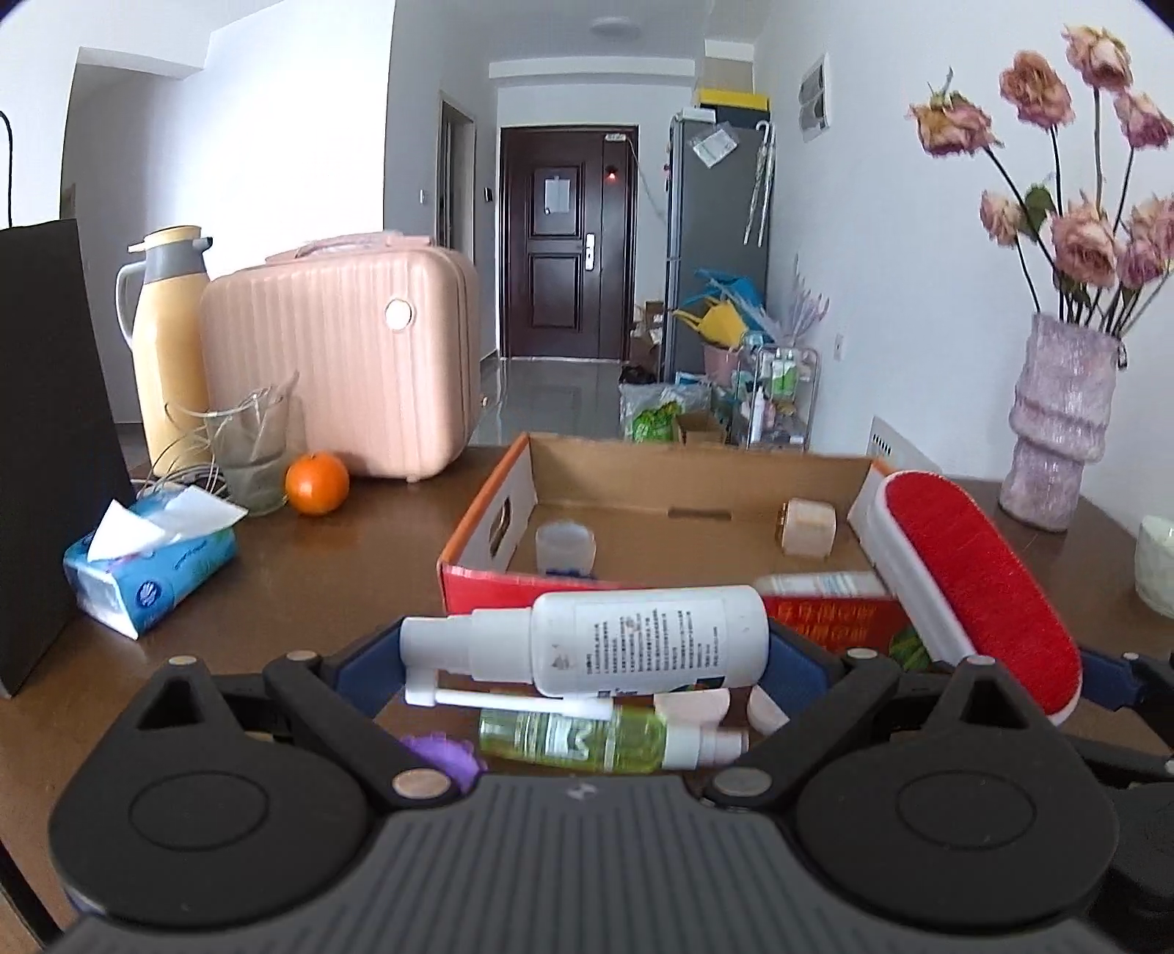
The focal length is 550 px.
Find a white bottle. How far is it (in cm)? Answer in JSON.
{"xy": [605, 641], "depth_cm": 12.6}
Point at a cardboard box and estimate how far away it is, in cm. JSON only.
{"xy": [674, 514], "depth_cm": 49.9}
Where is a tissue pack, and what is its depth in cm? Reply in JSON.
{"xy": [128, 594], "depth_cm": 28.3}
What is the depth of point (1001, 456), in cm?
84.7
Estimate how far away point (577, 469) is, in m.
0.496
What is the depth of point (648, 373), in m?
3.857
